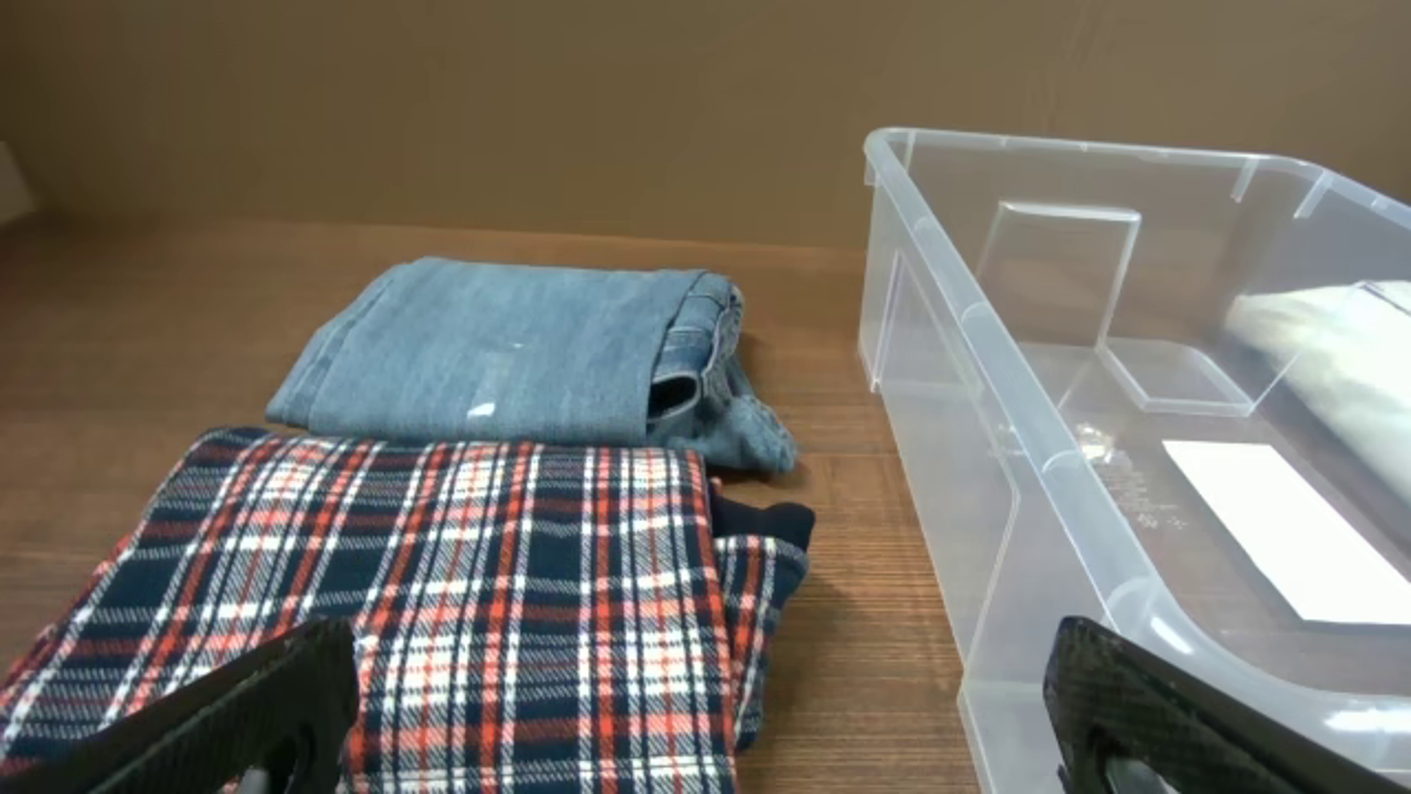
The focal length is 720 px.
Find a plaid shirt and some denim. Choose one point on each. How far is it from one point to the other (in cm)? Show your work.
Plaid shirt: pixel (521, 565), depth ~ 25.3 cm
Denim: pixel (472, 351), depth ~ 37.0 cm
Gap in the image plane ~ 10.0 cm
Depth gap = 37.0 - 25.3 = 11.7 cm
Total distance = sqrt(gap in the image plane**2 + depth gap**2) = sqrt(10.0**2 + 11.7**2) = 15.4 cm
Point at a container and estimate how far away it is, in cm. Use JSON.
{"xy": [1134, 298], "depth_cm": 47.9}
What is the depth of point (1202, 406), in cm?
43.8
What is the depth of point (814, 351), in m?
0.48
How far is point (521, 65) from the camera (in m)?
0.53
